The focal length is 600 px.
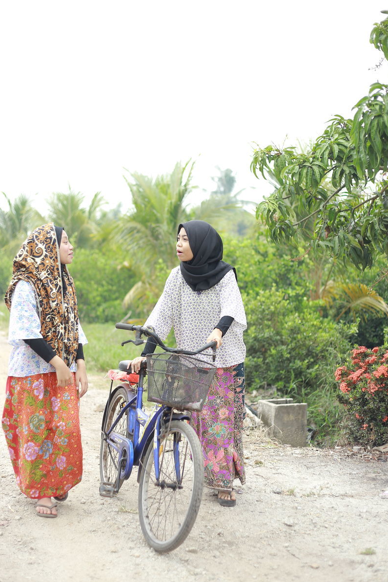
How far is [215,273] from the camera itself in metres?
3.92

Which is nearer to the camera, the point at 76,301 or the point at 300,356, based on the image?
the point at 76,301

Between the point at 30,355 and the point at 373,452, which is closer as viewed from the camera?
the point at 30,355

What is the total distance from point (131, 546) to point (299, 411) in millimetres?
3101

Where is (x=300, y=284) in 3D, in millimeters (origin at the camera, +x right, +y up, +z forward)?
(1691, 101, 9522)

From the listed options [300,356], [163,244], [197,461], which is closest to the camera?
[197,461]

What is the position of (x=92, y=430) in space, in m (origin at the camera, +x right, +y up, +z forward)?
(-1.06, -1.46, 6.29)

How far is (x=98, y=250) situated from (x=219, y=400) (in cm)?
1746

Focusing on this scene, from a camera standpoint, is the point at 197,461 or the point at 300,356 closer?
the point at 197,461

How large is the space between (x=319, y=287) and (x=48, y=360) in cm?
683

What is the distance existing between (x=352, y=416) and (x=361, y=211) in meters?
1.92

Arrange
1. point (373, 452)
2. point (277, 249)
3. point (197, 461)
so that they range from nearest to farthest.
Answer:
1. point (197, 461)
2. point (373, 452)
3. point (277, 249)

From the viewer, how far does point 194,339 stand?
13.2 ft

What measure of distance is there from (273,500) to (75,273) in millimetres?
16262

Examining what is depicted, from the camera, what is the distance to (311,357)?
7.53m

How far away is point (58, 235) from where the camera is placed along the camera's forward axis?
12.5ft

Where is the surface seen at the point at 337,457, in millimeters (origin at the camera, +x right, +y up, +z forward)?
(1280, -1489, 5366)

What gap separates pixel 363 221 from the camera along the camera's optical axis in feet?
16.3

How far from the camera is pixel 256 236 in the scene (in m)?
10.8

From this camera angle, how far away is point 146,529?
3.28 metres

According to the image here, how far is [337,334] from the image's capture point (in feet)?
25.6

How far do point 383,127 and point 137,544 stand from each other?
2.83 m

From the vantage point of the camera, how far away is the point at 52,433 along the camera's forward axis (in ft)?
12.5
